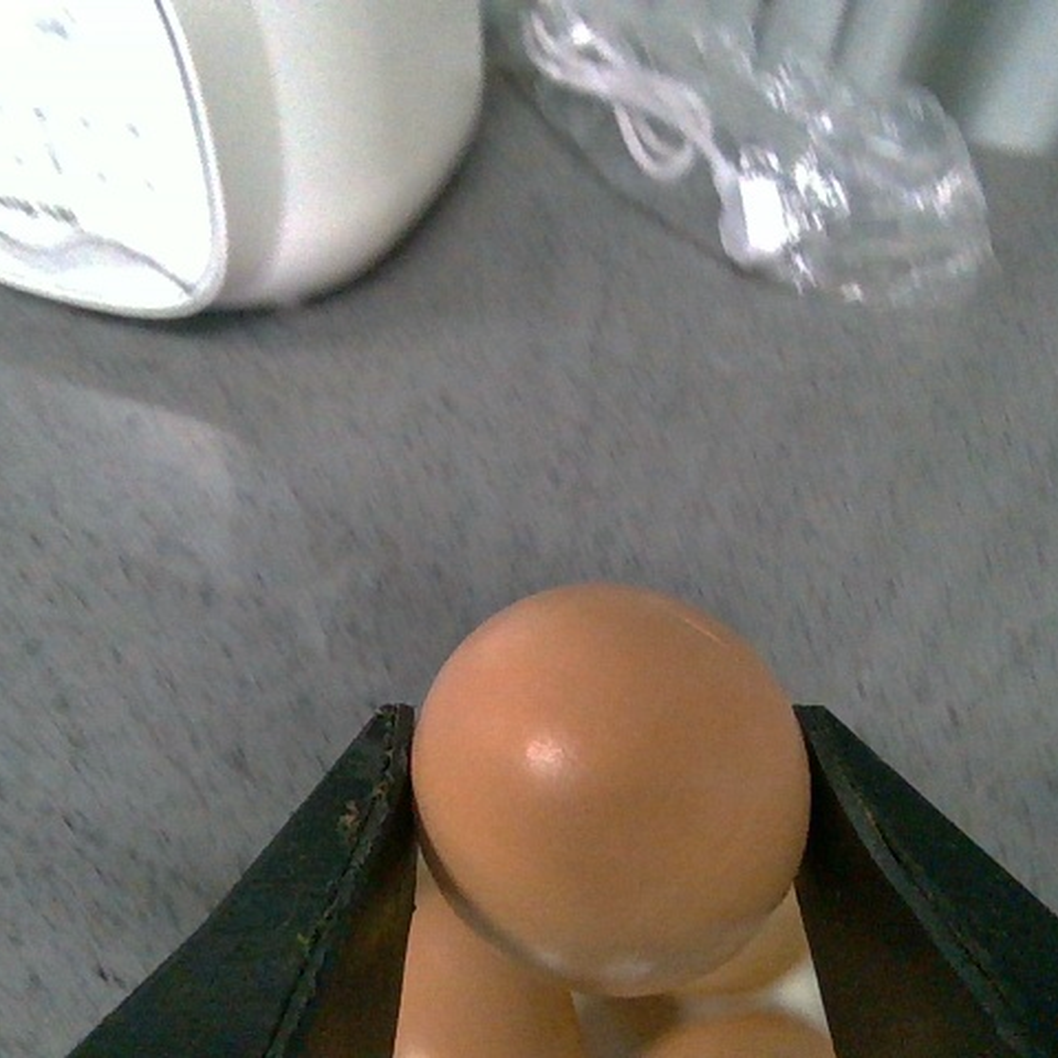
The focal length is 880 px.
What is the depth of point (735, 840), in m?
0.080
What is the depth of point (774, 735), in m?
0.085
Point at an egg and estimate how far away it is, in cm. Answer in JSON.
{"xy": [609, 759], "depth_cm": 8.0}
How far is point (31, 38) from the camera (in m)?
0.253
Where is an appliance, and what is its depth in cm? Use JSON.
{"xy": [115, 155], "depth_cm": 26.0}
